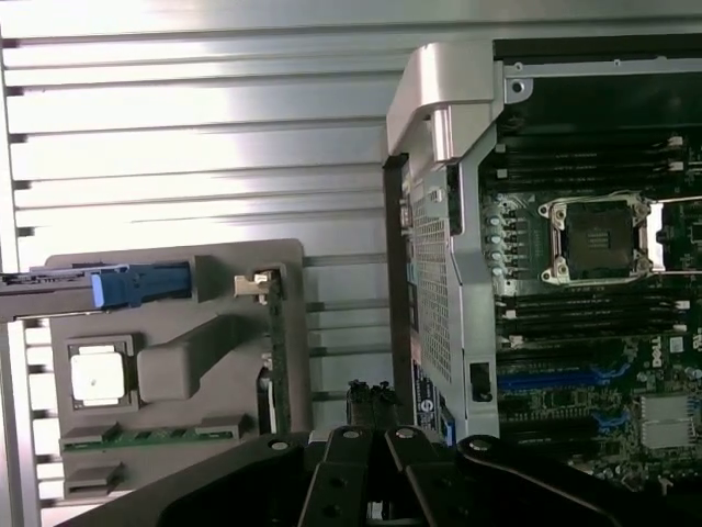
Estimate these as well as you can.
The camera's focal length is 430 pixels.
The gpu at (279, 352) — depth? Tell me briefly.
In this image, the depth of the gpu at (279, 352) is roughly 12.3 in.
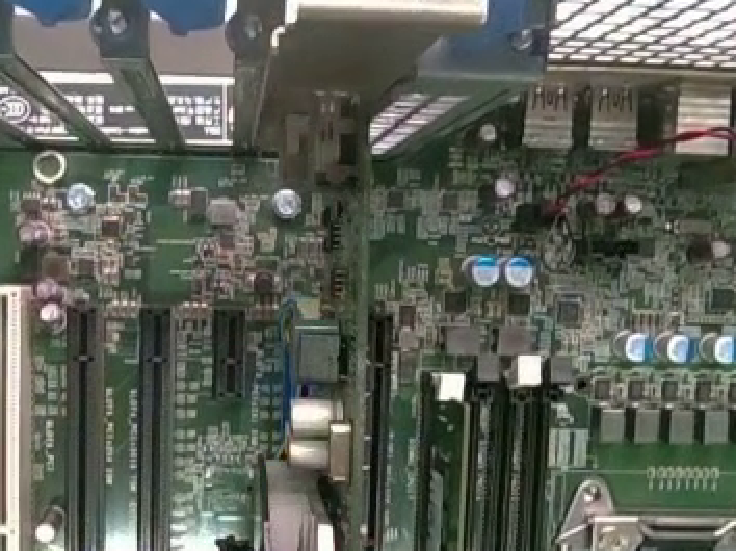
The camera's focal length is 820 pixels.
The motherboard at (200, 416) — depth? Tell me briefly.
In this image, the depth of the motherboard at (200, 416) is roughly 9.0 in.
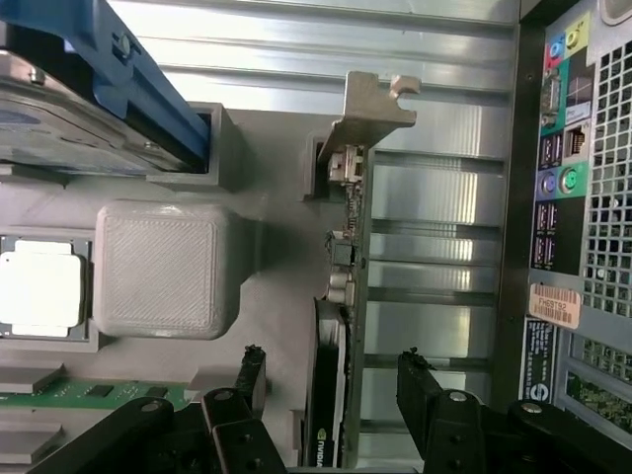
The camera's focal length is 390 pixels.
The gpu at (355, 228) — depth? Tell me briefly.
In this image, the depth of the gpu at (355, 228) is roughly 6.0 in.
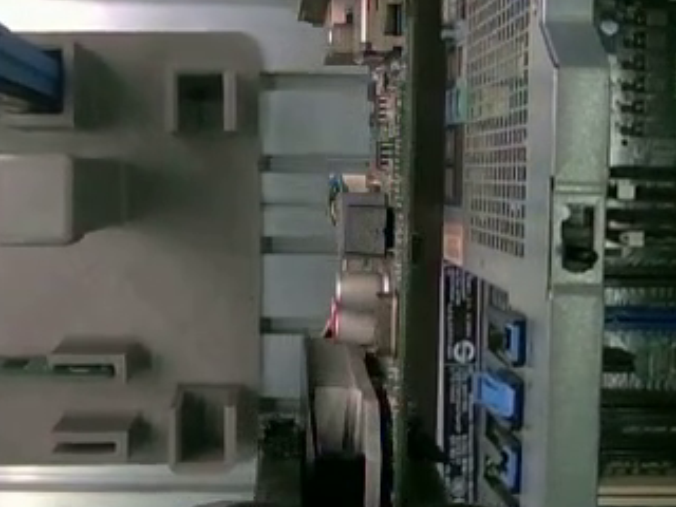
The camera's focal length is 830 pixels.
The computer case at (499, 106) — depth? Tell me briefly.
In this image, the depth of the computer case at (499, 106) is roughly 11.9 in.
